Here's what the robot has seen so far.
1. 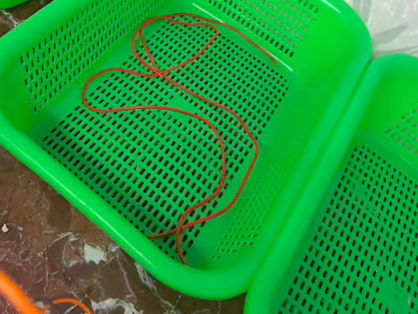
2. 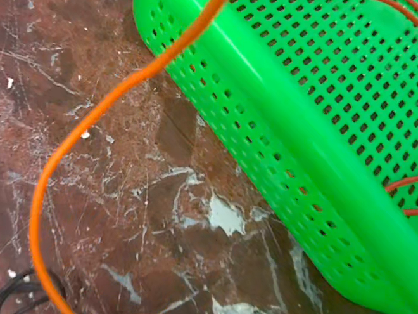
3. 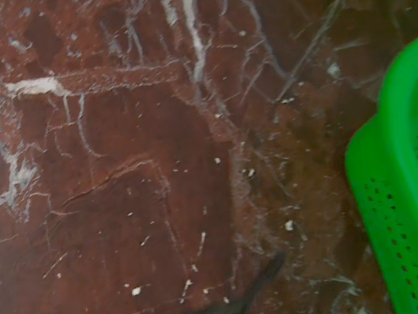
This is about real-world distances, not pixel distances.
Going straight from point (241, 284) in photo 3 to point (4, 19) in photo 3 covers 235 mm.
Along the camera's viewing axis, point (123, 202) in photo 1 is 395 mm out.
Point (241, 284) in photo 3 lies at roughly 301 mm from the camera.
